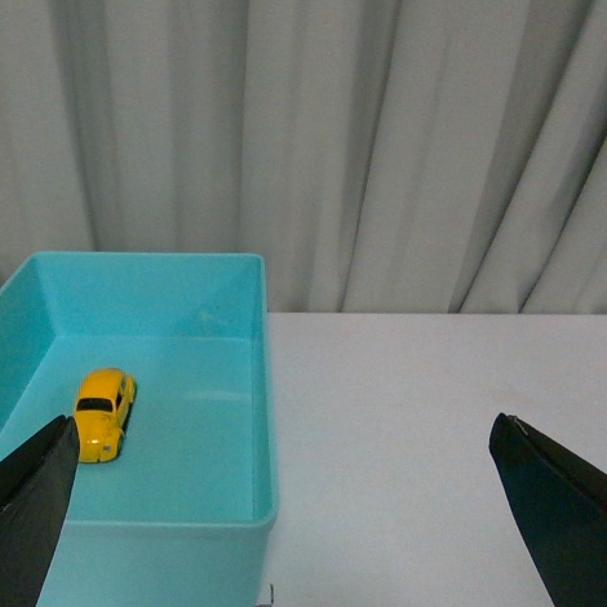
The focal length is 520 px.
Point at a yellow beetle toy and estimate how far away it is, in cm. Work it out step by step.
Position in the image: (103, 412)
Edge pixels: (87, 463), (113, 368)
Apparent span = √((113 − 87)² + (463 − 368)²) = 98 px
Real span ≈ 7.9 cm
Distance = focal length × real span / apparent span = 520 × 7.9 / 98 = 41.9 cm
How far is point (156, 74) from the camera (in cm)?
45.3
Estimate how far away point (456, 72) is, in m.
0.441
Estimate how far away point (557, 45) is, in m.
0.454
